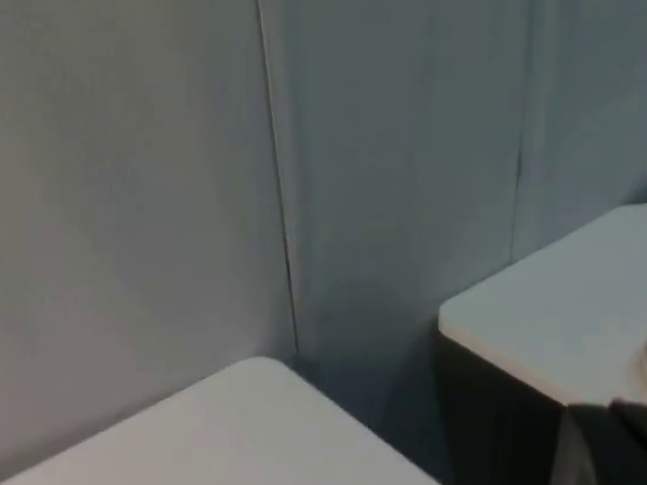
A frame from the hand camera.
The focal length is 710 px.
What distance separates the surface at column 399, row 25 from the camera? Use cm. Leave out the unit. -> 71
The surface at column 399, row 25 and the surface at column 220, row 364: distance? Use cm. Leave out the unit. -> 39
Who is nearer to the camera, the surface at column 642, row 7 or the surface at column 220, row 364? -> surface at column 220, row 364
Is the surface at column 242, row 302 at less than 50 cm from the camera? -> no
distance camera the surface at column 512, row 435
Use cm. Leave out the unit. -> 90
